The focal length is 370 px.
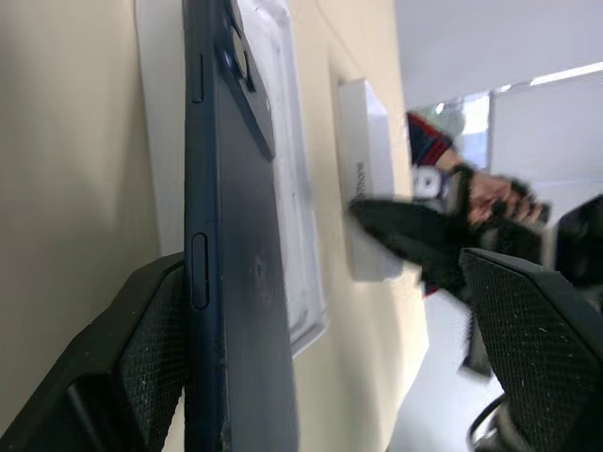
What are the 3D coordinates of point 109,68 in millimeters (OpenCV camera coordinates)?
(-57, -47, 109)

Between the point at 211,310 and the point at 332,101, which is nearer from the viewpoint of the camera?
the point at 211,310

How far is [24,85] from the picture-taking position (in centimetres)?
8.7

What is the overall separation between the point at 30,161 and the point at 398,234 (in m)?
0.149

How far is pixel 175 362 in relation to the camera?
7.2 cm

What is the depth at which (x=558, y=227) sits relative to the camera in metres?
0.190

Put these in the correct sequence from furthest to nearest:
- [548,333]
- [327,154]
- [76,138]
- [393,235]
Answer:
1. [327,154]
2. [393,235]
3. [76,138]
4. [548,333]

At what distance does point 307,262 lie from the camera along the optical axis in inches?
9.00

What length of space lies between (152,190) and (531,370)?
0.109 meters

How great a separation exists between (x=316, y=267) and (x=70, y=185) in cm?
15.9

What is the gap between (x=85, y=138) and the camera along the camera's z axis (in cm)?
9.9

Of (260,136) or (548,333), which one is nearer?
(548,333)

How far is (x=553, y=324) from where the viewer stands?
64 millimetres

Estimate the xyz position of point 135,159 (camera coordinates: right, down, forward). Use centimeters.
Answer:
(-5.0, -2.1, 11.3)

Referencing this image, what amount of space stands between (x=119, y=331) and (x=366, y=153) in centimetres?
27.7

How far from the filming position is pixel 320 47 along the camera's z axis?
12.04 inches

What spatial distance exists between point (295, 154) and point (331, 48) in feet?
0.522

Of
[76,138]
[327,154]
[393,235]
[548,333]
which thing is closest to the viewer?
[548,333]

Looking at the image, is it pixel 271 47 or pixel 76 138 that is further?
pixel 271 47

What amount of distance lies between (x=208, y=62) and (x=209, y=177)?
1.36 inches

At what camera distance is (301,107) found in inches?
8.93

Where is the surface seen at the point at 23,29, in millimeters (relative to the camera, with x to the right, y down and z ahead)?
(-67, -48, 88)

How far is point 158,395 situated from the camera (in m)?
0.066
